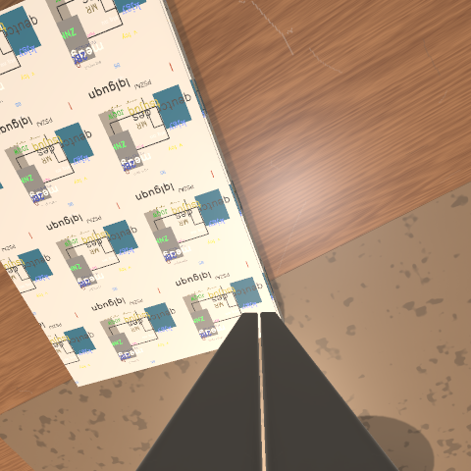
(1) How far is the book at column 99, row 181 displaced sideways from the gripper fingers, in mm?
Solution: left 84
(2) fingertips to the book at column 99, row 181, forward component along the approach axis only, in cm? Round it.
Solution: 9
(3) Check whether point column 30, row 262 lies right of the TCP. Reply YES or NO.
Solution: NO.
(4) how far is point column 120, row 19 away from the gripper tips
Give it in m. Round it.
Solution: 0.15
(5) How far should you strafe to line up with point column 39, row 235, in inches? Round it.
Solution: left 5
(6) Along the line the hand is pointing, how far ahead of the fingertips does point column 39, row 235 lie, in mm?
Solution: 90
